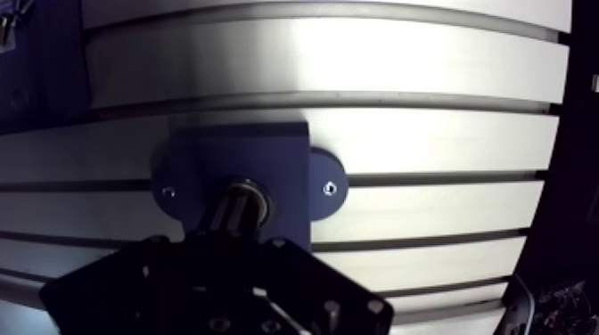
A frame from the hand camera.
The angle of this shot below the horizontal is 66 degrees.
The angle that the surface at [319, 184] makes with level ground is 4 degrees.
